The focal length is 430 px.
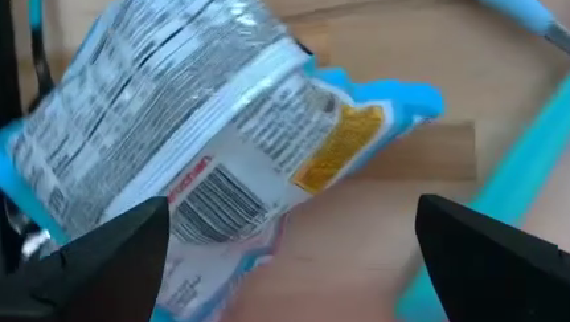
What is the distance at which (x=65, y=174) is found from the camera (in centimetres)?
14.4

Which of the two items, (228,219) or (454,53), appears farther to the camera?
(454,53)

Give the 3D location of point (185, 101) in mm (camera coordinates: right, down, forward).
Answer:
(-30, -18, 125)

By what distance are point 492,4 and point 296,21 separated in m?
0.07

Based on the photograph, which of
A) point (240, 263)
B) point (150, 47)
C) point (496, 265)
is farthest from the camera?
point (240, 263)

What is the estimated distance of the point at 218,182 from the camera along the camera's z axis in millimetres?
131

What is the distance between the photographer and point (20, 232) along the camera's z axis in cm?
18.1

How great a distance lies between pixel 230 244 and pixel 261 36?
6.9 centimetres

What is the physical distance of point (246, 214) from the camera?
0.13 meters

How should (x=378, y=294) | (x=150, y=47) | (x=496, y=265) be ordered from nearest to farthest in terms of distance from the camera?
(x=496, y=265)
(x=150, y=47)
(x=378, y=294)

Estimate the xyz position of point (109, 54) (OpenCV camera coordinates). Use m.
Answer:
(-0.058, -0.035, 0.134)

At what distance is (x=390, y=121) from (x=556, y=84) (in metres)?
0.07

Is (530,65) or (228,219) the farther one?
(530,65)

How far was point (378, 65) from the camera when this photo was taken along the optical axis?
0.17 m

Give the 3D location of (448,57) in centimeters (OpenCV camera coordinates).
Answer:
(6.2, -3.9, 16.4)

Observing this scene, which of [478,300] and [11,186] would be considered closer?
[478,300]

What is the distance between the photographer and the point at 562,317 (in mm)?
67

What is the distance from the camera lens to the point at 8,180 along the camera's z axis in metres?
0.16

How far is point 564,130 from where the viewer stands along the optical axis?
152 mm

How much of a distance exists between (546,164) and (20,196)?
7.69 inches

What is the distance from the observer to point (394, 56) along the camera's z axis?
0.17 metres

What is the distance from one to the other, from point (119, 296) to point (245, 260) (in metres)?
0.08

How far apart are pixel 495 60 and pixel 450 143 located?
34 mm
